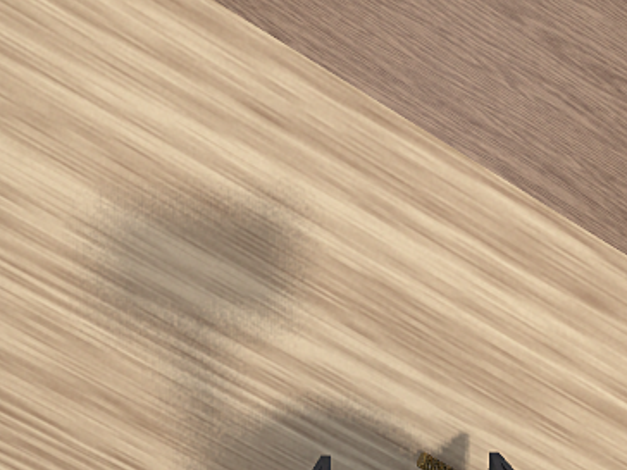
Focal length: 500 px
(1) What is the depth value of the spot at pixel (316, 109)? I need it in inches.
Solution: 7 in
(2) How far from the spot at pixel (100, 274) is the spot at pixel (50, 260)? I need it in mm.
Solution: 18 mm
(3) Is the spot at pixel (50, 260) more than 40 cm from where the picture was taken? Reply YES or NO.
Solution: NO
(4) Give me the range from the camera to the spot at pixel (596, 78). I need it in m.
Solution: 0.99 m
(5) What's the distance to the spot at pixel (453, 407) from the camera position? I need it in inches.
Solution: 7 in
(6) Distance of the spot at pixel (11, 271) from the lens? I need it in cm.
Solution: 19 cm
